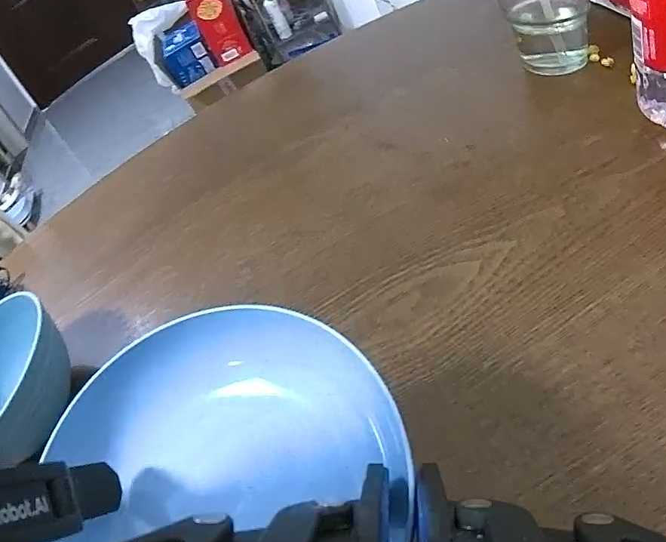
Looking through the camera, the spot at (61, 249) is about 59.4 centimeters away.
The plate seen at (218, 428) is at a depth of 18.3 centimeters.
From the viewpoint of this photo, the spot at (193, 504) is 17.0 centimeters away.
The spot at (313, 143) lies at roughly 50.9 centimeters from the camera.
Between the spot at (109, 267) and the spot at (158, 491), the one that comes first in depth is the spot at (158, 491).
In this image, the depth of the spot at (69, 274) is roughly 54.6 centimeters.
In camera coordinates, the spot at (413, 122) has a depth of 46.9 centimeters.
